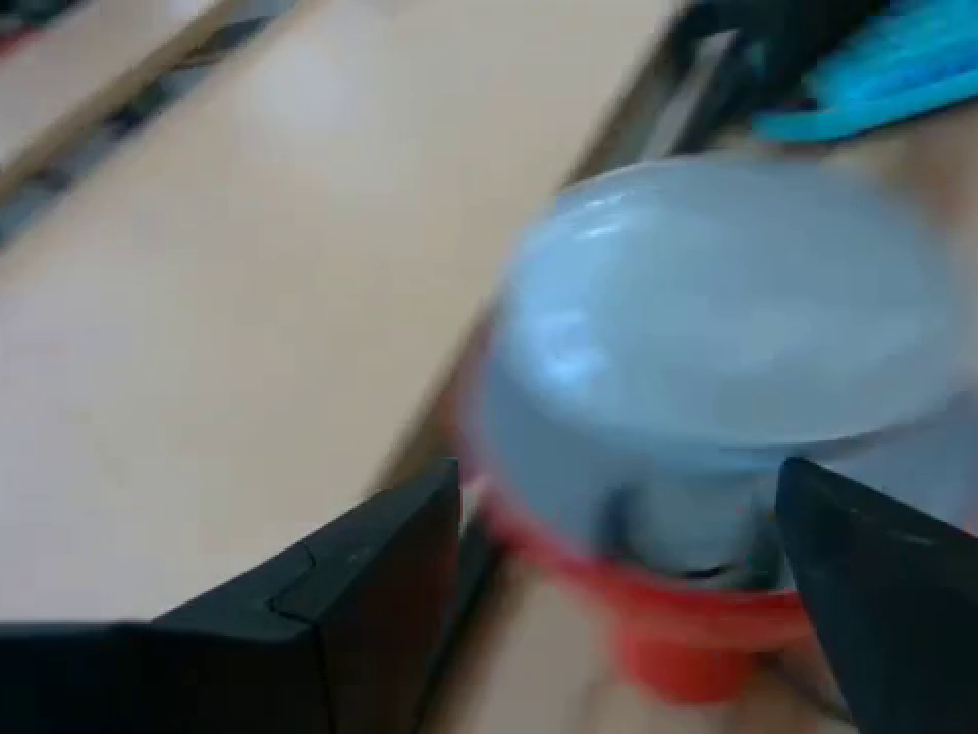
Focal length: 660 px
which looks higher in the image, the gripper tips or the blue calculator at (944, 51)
The blue calculator at (944, 51).
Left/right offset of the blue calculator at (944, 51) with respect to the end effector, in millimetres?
207 millimetres right.
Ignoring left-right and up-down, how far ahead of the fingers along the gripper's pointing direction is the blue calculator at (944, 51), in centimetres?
31.7 centimetres.
